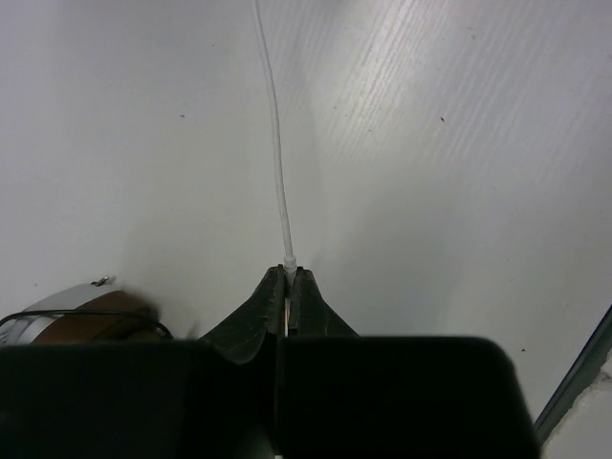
(1) Find the depth of the surface at x=456, y=251. Give it in m.
Solution: 0.208 m, roughly.
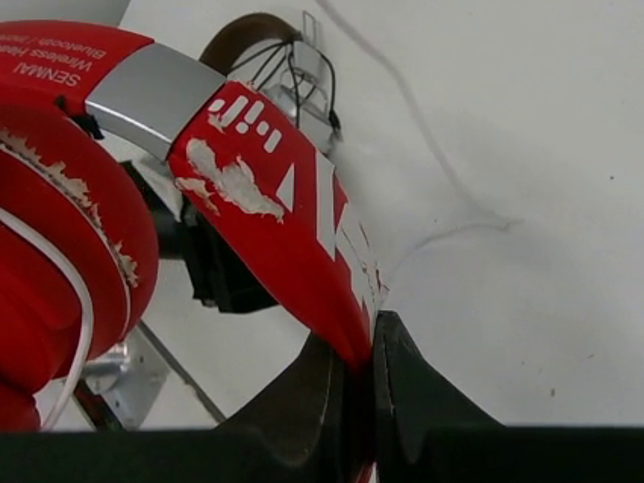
(2) Find the depth of the surface at x=2, y=138. Give it in m.
Solution: 0.136 m, roughly.
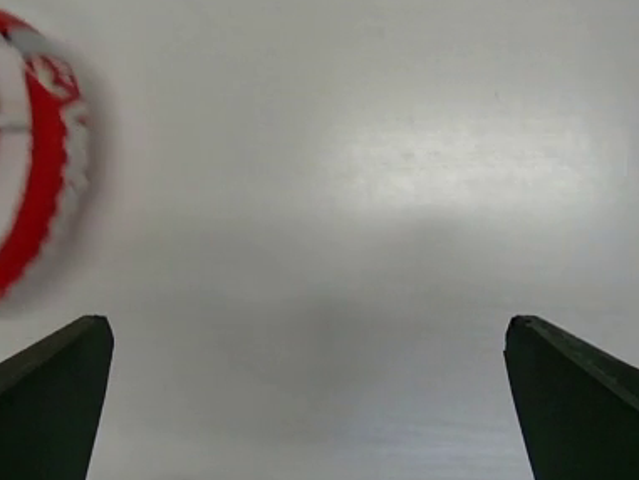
(3) Find the depth of the surface at x=495, y=19. Give it in m.
Solution: 0.305 m, roughly.
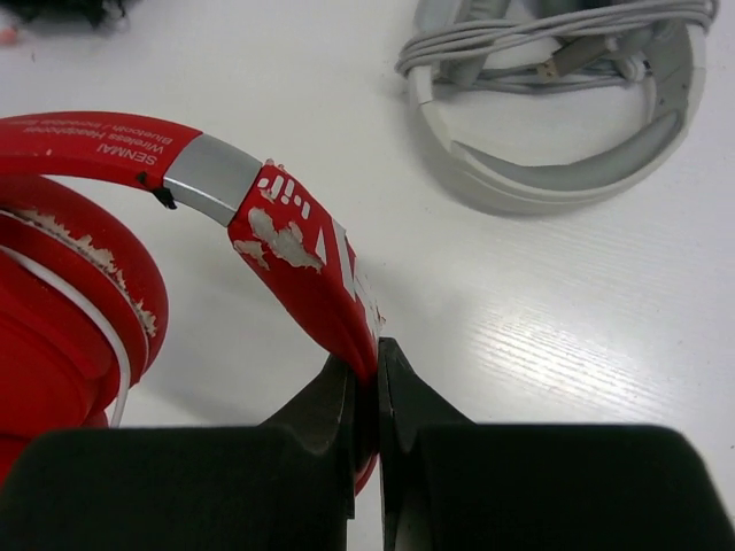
(4) Find the depth of the surface at x=79, y=226. Give it in m.
Solution: 0.124 m, roughly.
